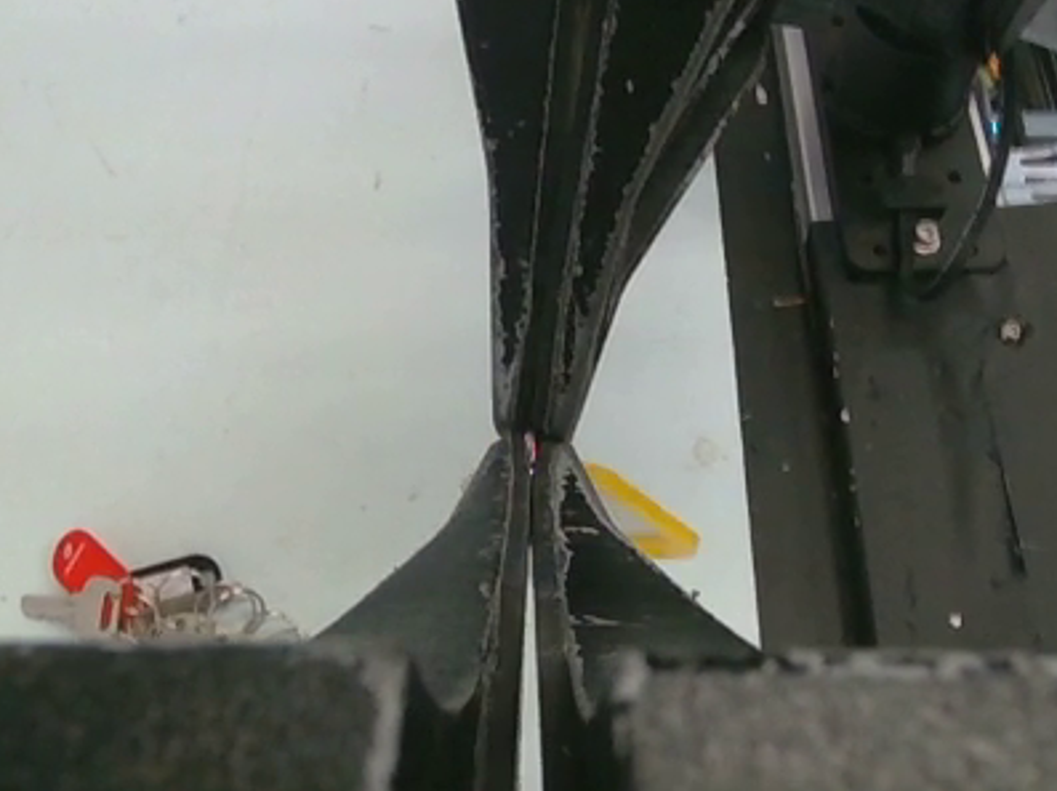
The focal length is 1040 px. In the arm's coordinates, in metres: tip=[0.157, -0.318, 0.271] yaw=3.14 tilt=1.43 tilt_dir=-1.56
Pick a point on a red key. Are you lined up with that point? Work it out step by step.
Red key: at (86, 560)
Going straight down, the gripper lands at: (586, 769)
Error right in the image ≈ -0.198 m
Error up in the image ≈ 0.081 m
Image right, in the arm's axes = (cos(yaw), sin(yaw)) = (cos(3.14), sin(3.14)) = (-1.000, 0.002)
Image up, in the arm's axes = (-sin(yaw), cos(yaw)) = (-0.002, -1.000)
Move = error right × image right + error up × image up = -0.198 × (-1.000, 0.002) + 0.081 × (-0.002, -1.000) = (0.198, -0.081) m
New position = tip + move = (0.157, -0.318) + (0.198, -0.081) = (0.355, -0.399) m
Distance to move = √(0.198² + (-0.081)²) = 0.214 m
Lined up (within 0.02 m)? 0.214 ≥ 0.02, so no
